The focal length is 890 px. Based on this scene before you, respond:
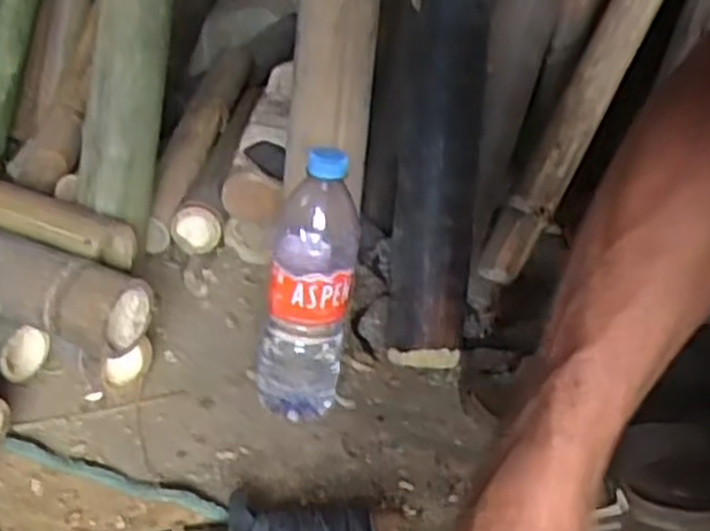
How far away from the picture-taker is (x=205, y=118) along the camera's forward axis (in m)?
0.993

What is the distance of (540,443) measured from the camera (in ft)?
1.144

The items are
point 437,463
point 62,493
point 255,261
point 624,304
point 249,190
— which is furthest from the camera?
point 255,261

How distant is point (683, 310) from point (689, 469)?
15.44 inches

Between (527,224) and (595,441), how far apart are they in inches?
23.99

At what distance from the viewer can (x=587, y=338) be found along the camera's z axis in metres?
0.361

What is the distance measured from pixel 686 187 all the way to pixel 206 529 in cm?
41.6

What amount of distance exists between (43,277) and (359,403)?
29.6 cm

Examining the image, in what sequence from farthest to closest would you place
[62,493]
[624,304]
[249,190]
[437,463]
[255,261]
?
[255,261], [249,190], [437,463], [62,493], [624,304]

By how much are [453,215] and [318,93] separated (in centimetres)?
15.6

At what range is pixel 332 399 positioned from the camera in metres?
0.776

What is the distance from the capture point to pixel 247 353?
2.731 feet

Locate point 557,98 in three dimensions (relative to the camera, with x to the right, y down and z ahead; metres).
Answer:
(0.226, -0.187, 1.016)

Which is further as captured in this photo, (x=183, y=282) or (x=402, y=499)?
(x=183, y=282)

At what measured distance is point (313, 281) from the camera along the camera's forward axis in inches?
27.02

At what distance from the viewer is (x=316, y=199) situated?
0.686m

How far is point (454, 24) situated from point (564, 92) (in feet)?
0.932

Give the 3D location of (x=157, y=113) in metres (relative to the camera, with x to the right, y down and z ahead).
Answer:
(-0.179, -0.138, 0.808)

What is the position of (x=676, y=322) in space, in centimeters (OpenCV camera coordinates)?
(12.8, 2.3, 36.3)

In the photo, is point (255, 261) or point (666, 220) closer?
point (666, 220)

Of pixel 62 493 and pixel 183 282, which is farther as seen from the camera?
pixel 183 282

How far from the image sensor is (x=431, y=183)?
0.799m

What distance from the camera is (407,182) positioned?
2.607ft
